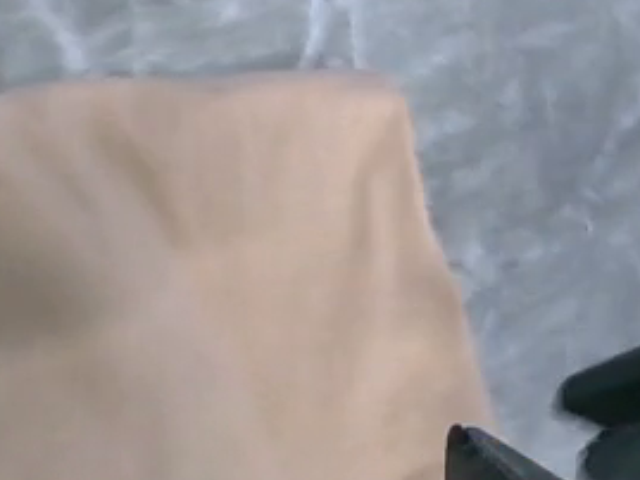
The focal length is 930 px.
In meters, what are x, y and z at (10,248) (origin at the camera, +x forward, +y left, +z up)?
(0.240, 0.082, -0.002)

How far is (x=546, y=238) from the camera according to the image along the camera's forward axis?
17.63 inches

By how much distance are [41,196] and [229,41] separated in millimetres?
108

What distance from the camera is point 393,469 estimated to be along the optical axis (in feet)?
1.049

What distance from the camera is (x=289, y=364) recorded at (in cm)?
31.0

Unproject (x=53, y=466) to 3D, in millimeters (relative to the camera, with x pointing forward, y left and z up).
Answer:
(250, 74, -63)

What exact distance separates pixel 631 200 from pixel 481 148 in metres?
0.118

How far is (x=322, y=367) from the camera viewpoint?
31.4 cm

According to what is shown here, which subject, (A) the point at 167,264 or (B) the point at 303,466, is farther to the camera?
(B) the point at 303,466

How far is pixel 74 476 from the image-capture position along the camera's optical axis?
253 mm

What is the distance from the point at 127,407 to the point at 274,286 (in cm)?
6.8

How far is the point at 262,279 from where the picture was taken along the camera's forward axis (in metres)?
0.306

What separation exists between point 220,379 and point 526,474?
0.618ft

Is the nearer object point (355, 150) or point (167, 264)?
point (167, 264)

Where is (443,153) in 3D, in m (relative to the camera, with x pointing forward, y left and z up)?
(0.404, -0.051, 0.035)

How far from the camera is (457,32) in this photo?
41.2 centimetres

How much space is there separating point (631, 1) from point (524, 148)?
0.387 ft

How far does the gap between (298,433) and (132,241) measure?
8.8 cm

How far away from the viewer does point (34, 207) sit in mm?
250

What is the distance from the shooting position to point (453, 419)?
0.329 metres
